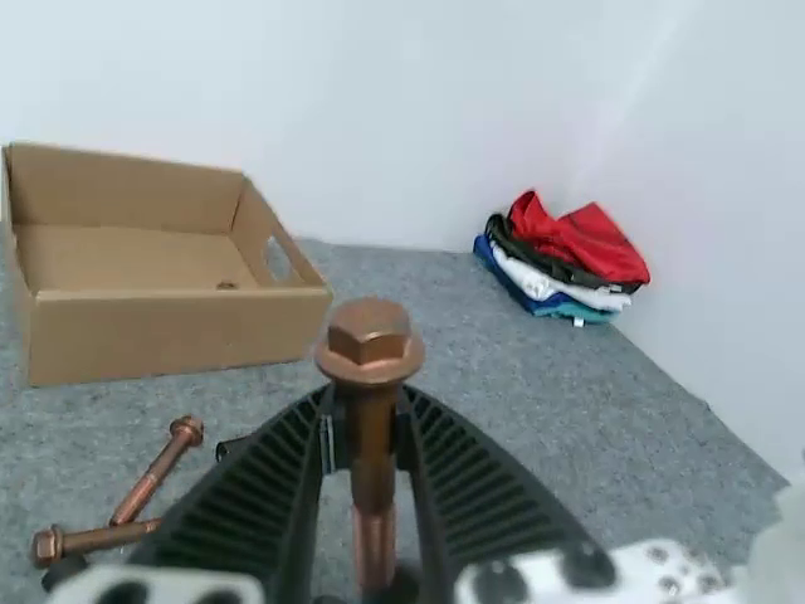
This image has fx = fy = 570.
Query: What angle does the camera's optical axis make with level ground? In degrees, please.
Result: 29°.
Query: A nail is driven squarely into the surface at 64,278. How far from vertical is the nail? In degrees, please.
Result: 2°.
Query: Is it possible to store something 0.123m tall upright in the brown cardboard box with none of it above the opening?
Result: Nope.
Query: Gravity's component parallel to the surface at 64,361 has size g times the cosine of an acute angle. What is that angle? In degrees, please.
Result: 0°.
